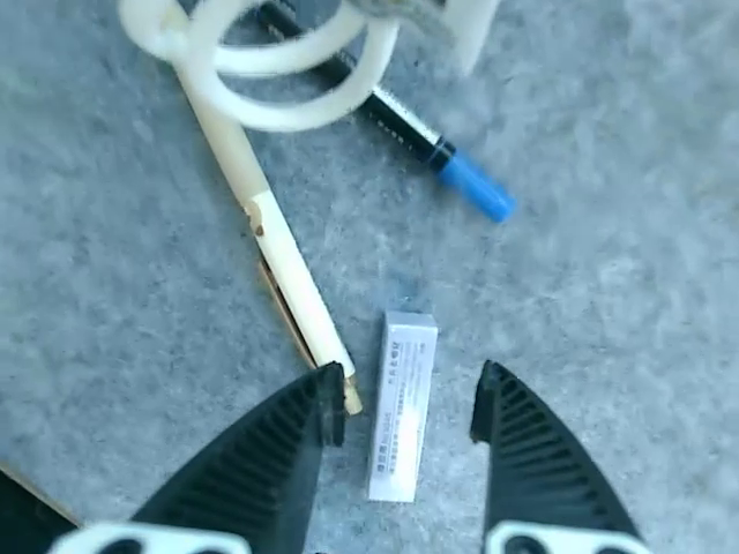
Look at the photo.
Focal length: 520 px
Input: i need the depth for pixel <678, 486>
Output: 18.9 centimetres
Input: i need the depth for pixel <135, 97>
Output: 16.5 centimetres
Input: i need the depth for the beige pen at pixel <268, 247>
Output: 16.3 centimetres
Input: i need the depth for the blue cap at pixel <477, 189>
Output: 16.2 centimetres
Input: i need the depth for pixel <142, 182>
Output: 16.9 centimetres
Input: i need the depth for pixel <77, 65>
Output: 16.4 centimetres
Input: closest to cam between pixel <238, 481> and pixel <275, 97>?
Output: Pixel <238, 481>
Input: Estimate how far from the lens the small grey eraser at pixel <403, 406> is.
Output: 16.8 centimetres
